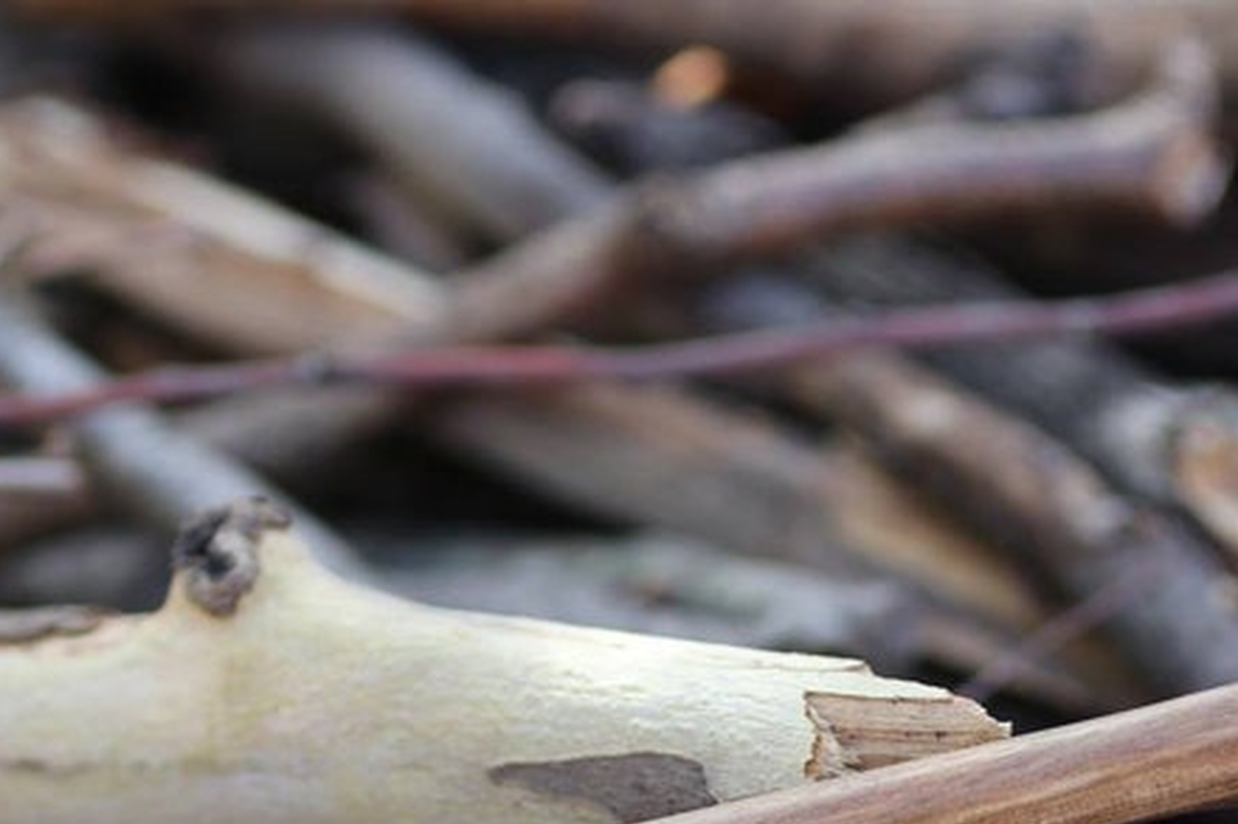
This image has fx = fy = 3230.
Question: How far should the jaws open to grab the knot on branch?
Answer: 1.1 cm.

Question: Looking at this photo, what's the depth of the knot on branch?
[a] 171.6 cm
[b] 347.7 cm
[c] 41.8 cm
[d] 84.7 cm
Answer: c

